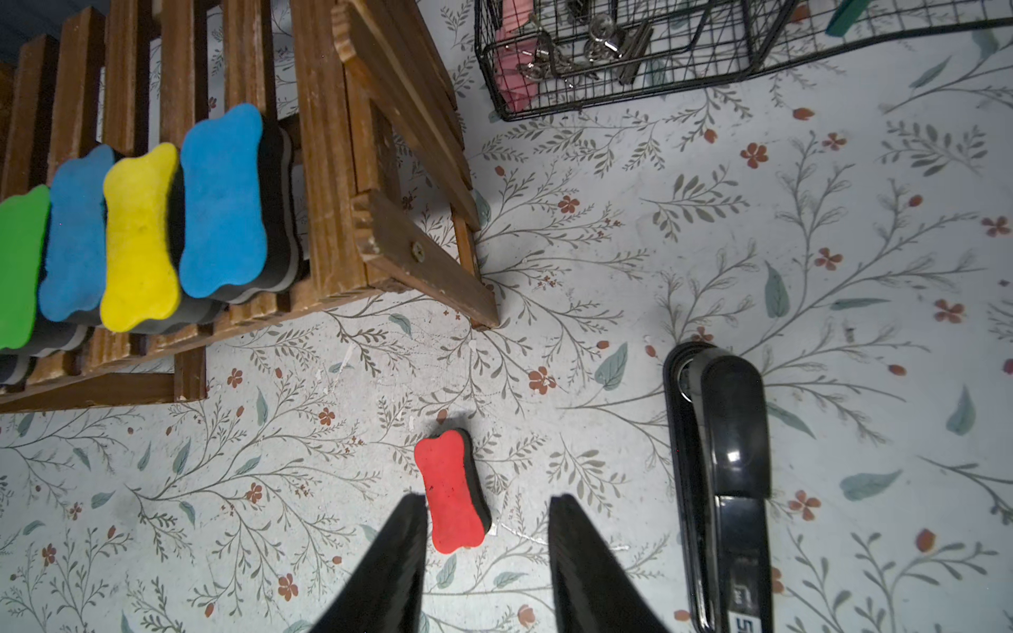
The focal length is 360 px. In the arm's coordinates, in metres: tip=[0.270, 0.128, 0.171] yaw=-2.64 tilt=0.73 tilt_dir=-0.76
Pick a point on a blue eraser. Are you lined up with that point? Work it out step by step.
Blue eraser: at (72, 288)
Going straight down, the gripper lands at: (552, 440)
Error right in the image ≈ -0.190 m
Error up in the image ≈ 0.069 m
Image right, in the arm's axes = (cos(yaw), sin(yaw)) = (cos(-2.64), sin(-2.64)) = (-0.877, -0.481)
Image up, in the arm's axes = (-sin(yaw), cos(yaw)) = (0.481, -0.877)
Move = error right × image right + error up × image up = -0.190 × (-0.877, -0.481) + 0.069 × (0.481, -0.877) = (0.200, 0.031) m
Goal = tip + move = (0.270, 0.128) + (0.200, 0.031) = (0.470, 0.159) m
Length of the move = √(0.200² + 0.031²) = 0.202 m
Lined up (within 0.02 m)? 0.202 ≥ 0.02, so no
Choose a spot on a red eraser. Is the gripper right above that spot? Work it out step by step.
Red eraser: at (462, 519)
Going straight down, the gripper lands at: (552, 440)
Error right in the image ≈ -0.059 m
Error up in the image ≈ -0.047 m
Image right, in the arm's axes = (cos(yaw), sin(yaw)) = (cos(-2.64), sin(-2.64)) = (-0.877, -0.481)
Image up, in the arm's axes = (-sin(yaw), cos(yaw)) = (0.481, -0.877)
Move = error right × image right + error up × image up = -0.059 × (-0.877, -0.481) + (-0.047) × (0.481, -0.877) = (0.029, 0.070) m
Goal = tip + move = (0.270, 0.128) + (0.029, 0.070) = (0.299, 0.198) m
Length of the move = √(0.029² + 0.070²) = 0.076 m
Lined up (within 0.02 m)? 0.076 ≥ 0.02, so no
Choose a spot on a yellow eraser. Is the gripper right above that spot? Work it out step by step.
Yellow eraser: at (142, 295)
Going straight down, the gripper lands at: (552, 440)
Error right in the image ≈ -0.145 m
Error up in the image ≈ 0.064 m
Image right, in the arm's axes = (cos(yaw), sin(yaw)) = (cos(-2.64), sin(-2.64)) = (-0.877, -0.481)
Image up, in the arm's axes = (-sin(yaw), cos(yaw)) = (0.481, -0.877)
Move = error right × image right + error up × image up = -0.145 × (-0.877, -0.481) + 0.064 × (0.481, -0.877) = (0.158, 0.014) m
Goal = tip + move = (0.270, 0.128) + (0.158, 0.014) = (0.428, 0.142) m
Length of the move = √(0.158² + 0.014²) = 0.159 m
Lined up (within 0.02 m)? 0.159 ≥ 0.02, so no
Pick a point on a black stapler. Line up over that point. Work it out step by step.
Black stapler: at (715, 403)
Going straight down, the gripper lands at: (552, 440)
Error right in the image ≈ 0.088 m
Error up in the image ≈ 0.027 m
Image right, in the arm's axes = (cos(yaw), sin(yaw)) = (cos(-2.64), sin(-2.64)) = (-0.877, -0.481)
Image up, in the arm's axes = (-sin(yaw), cos(yaw)) = (0.481, -0.877)
Move = error right × image right + error up × image up = 0.088 × (-0.877, -0.481) + 0.027 × (0.481, -0.877) = (-0.064, -0.066) m
Goal = tip + move = (0.270, 0.128) + (-0.064, -0.066) = (0.206, 0.062) m
Length of the move = √((-0.064)² + (-0.066)²) = 0.092 m
Lined up before moving (within 0.02 m)? 0.092 ≥ 0.02, so no
